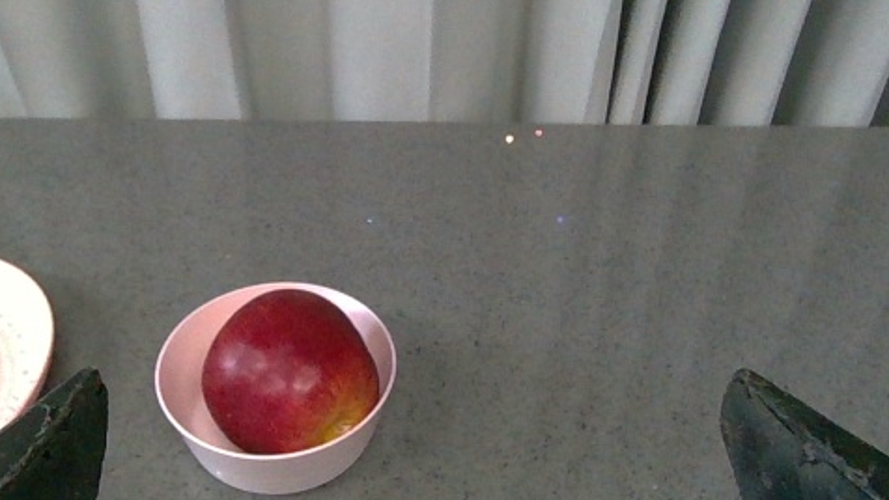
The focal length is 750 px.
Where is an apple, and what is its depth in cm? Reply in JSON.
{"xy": [288, 377], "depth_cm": 34.3}
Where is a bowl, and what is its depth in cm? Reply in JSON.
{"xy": [264, 474], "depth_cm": 35.1}
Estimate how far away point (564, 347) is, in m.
0.453
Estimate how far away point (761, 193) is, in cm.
61.0
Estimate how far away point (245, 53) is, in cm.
71.0
